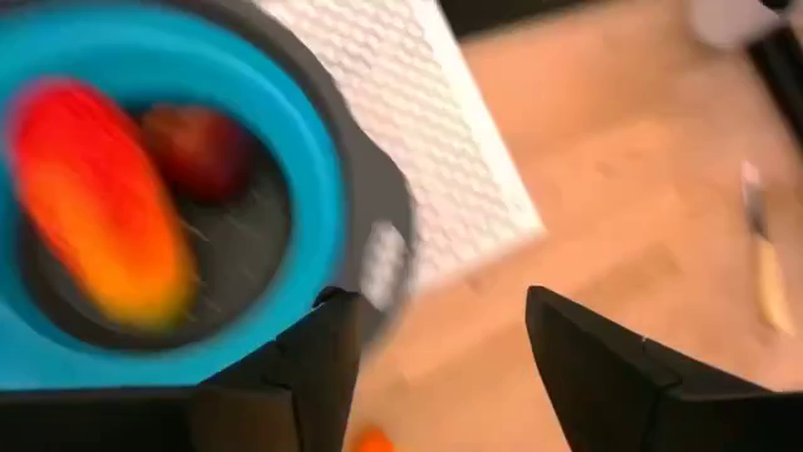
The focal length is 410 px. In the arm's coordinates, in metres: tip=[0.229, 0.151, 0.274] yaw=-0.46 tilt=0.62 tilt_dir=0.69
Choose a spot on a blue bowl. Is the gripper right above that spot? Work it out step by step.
Blue bowl: pixel (314, 163)
Going straight down, the gripper lands at: (384, 307)
Gap right in the image ~ -0.031 m
Gap up in the image ~ 0.069 m
Image right, in the arm's axes = (cos(yaw), sin(yaw)) = (cos(-0.46), sin(-0.46)) = (0.896, -0.444)
Image up, in the arm's axes = (-sin(yaw), cos(yaw)) = (0.444, 0.896)
Move = gap right * image right + gap up * image up = -0.031 * (0.896, -0.444) + 0.069 * (0.444, 0.896) = (0.003, 0.076) m
New position = tip + move = (0.229, 0.151) + (0.003, 0.076) = (0.232, 0.227) m
Distance to move = sqrt(0.003**2 + 0.076**2) = 0.076 m
Lined up (within 0.02 m)? 0.076 >= 0.02, so no
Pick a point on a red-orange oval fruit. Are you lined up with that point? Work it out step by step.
Red-orange oval fruit: pixel (102, 200)
Going straight down, the gripper lands at: (384, 307)
Gap right in the image ~ -0.121 m
Gap up in the image ~ 0.045 m
Image right, in the arm's axes = (cos(yaw), sin(yaw)) = (cos(-0.46), sin(-0.46)) = (0.896, -0.444)
Image up, in the arm's axes = (-sin(yaw), cos(yaw)) = (0.444, 0.896)
Move = gap right * image right + gap up * image up = -0.121 * (0.896, -0.444) + 0.045 * (0.444, 0.896) = (-0.088, 0.094) m
New position = tip + move = (0.229, 0.151) + (-0.088, 0.094) = (0.141, 0.245) m
Distance to move = sqrt((-0.088)**2 + 0.094**2) = 0.129 m
Lined up (within 0.02 m)? 0.129 >= 0.02, so no
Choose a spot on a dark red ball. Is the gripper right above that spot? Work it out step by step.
Dark red ball: pixel (201, 150)
Going straight down, the gripper lands at: (384, 307)
Gap right in the image ~ -0.086 m
Gap up in the image ~ 0.080 m
Image right, in the arm's axes = (cos(yaw), sin(yaw)) = (cos(-0.46), sin(-0.46)) = (0.896, -0.444)
Image up, in the arm's axes = (-sin(yaw), cos(yaw)) = (0.444, 0.896)
Move = gap right * image right + gap up * image up = -0.086 * (0.896, -0.444) + 0.080 * (0.444, 0.896) = (-0.042, 0.110) m
New position = tip + move = (0.229, 0.151) + (-0.042, 0.110) = (0.187, 0.261) m
Distance to move = sqrt((-0.042)**2 + 0.110**2) = 0.118 m
Lined up (within 0.02 m)? 0.118 >= 0.02, so no
